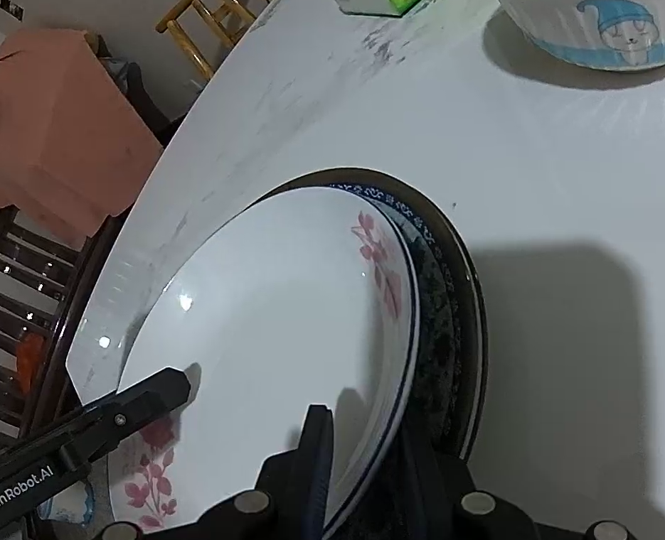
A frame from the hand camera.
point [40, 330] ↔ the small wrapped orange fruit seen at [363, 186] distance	no small wrapped orange fruit in this image
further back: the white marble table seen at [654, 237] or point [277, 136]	point [277, 136]
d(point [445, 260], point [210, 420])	0.125 m
